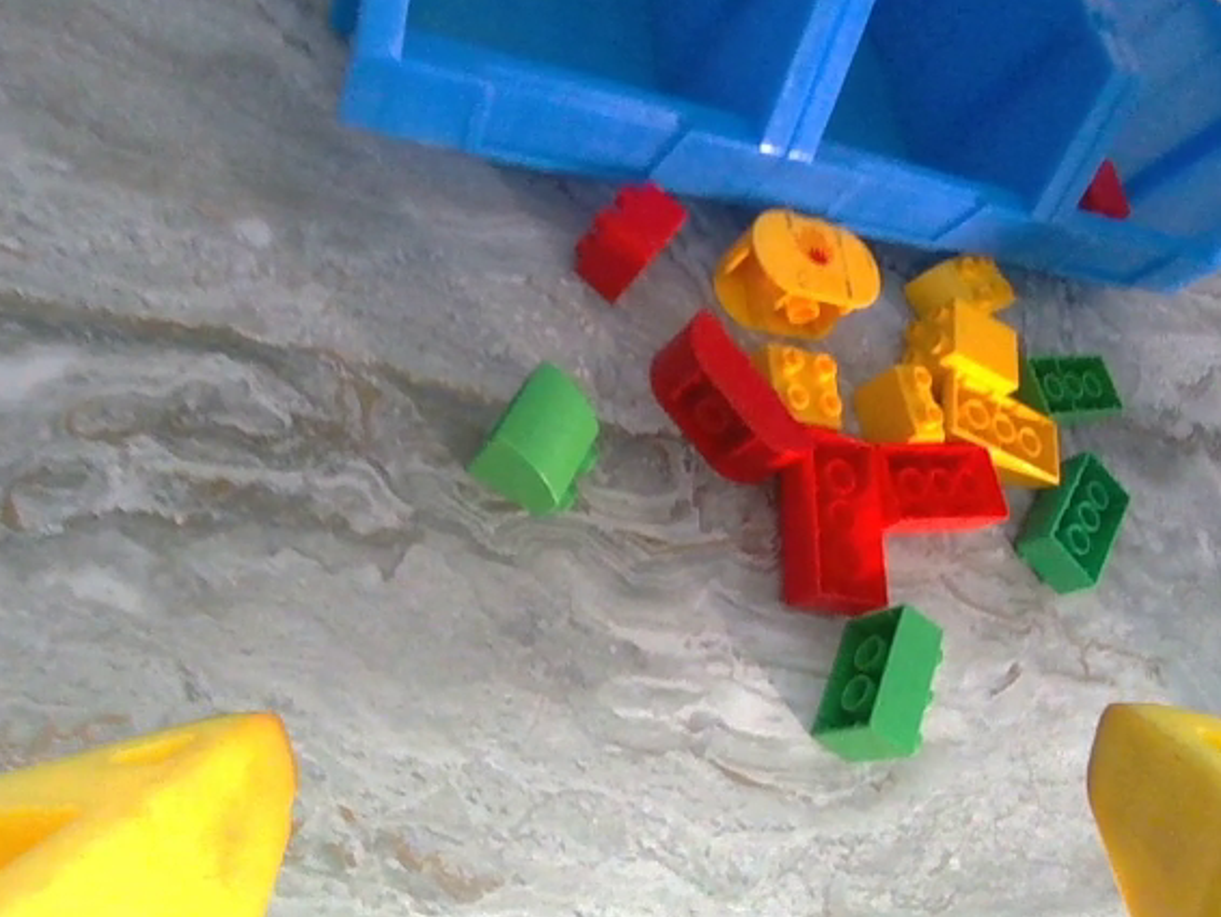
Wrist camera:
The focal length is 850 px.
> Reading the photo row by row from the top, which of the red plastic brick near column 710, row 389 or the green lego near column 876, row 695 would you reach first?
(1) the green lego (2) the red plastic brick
2
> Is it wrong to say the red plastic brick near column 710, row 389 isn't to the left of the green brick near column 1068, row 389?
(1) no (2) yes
2
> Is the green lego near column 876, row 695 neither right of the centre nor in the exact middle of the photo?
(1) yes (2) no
2
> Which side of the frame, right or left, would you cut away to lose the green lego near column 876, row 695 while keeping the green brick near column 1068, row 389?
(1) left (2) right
1
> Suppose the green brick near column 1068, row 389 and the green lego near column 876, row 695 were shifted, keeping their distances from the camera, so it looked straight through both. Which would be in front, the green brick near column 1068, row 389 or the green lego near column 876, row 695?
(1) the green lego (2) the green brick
1
